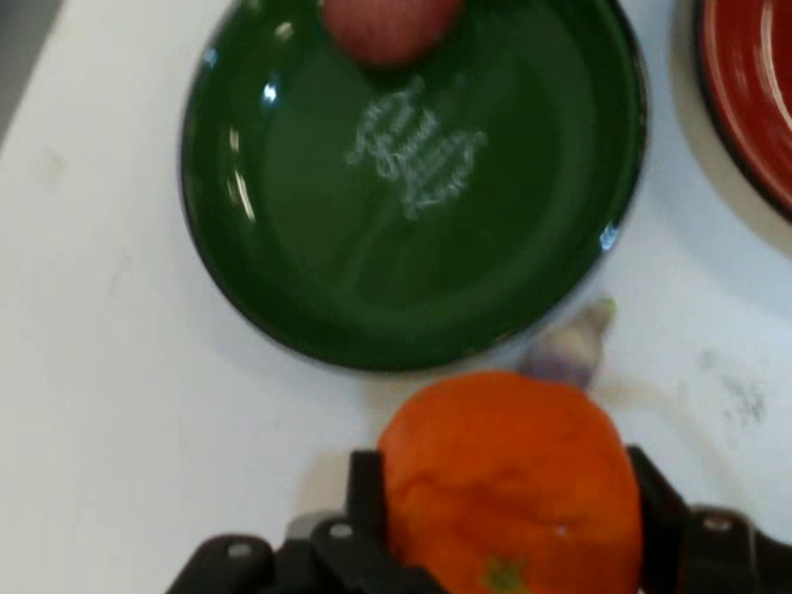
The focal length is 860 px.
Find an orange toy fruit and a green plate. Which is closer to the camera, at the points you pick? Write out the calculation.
Orange toy fruit: pixel (513, 496), depth ≈ 15.0 cm
Green plate: pixel (389, 219), depth ≈ 43.2 cm
Comparison: 15.0 < 43.2
Answer: orange toy fruit
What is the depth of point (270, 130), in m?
0.452
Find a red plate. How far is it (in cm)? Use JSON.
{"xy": [743, 34], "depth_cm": 36.6}
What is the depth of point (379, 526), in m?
0.154
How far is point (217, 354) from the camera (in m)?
0.464
